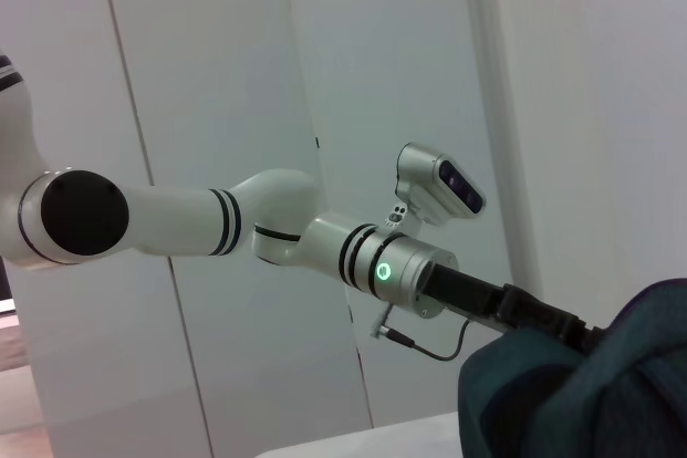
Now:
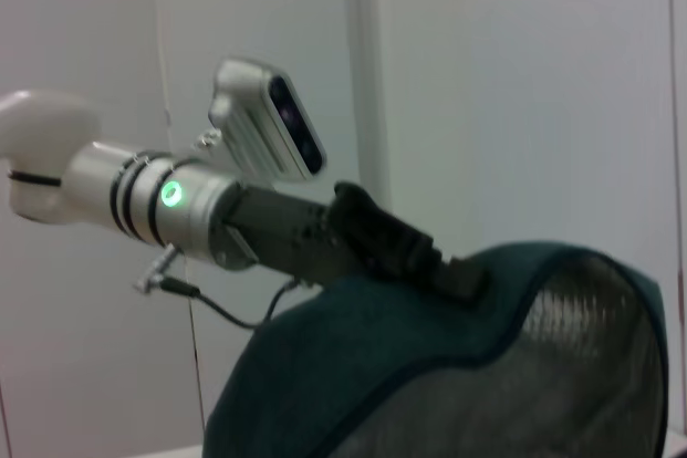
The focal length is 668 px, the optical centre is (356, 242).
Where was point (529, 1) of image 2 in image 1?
[653, 12]
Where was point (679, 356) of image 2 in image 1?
out of view
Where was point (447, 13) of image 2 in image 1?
[576, 25]
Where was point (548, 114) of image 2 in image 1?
[679, 111]
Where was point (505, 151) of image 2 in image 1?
[641, 145]
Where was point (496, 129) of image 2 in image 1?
[631, 127]
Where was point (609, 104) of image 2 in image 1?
out of view
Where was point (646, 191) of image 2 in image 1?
out of view
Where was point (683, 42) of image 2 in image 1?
out of view
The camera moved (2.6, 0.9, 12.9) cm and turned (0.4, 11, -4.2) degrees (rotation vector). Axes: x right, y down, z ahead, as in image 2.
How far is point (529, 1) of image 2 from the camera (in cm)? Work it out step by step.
In image 1: (653, 12)
Lens distortion: small
With the camera's turn undone = (653, 12) rotated by (-0.4, -11, 4.2) degrees = (524, 48)
Parallax in y = 48 - 1 = 47 px
Pixels from centre = 48 - 242 = -194 px
Depth = (focal length * move down - pixels from centre * move ahead) / parallax = (668 * 0.9 - (-194) * 12.9) / 47 = (601.2 - (-2502.6)) / 47 = 3103.8 / 47 = 66.0 cm
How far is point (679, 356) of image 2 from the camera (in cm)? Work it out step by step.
In image 1: out of view, so can't triangulate
Depth ~ 54.0 cm
